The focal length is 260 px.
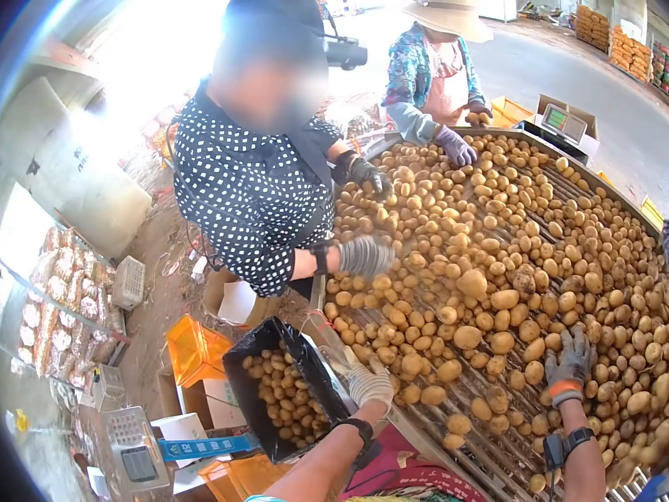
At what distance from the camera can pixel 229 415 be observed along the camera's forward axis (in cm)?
120.0

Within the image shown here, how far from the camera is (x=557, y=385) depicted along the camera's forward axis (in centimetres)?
30.7

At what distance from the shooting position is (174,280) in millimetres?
2210

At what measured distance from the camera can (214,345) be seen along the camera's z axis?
124.5cm

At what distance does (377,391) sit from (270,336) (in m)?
0.480

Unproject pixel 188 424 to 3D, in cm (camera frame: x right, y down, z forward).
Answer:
(-80.9, 89.1, 96.9)

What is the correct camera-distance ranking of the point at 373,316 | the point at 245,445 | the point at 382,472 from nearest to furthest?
the point at 382,472 < the point at 373,316 < the point at 245,445

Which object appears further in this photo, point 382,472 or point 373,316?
point 373,316

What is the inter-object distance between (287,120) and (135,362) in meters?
2.923

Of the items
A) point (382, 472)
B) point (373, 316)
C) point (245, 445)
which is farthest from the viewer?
point (245, 445)

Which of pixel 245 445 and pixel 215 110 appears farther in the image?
pixel 245 445

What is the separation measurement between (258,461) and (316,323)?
1027mm

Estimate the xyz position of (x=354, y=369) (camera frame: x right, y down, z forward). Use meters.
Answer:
(0.038, 0.249, 0.498)

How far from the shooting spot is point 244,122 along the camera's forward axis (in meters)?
0.393

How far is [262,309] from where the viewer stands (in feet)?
4.746

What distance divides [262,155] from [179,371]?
104.8 cm

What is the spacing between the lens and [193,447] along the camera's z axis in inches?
21.94

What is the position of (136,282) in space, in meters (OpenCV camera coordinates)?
(-2.304, 0.312, 2.302)

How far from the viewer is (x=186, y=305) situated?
1.929m

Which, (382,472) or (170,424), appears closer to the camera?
(382,472)

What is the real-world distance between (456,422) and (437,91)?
0.974 m

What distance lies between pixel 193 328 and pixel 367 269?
2.975ft

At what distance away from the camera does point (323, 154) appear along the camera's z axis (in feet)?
1.720
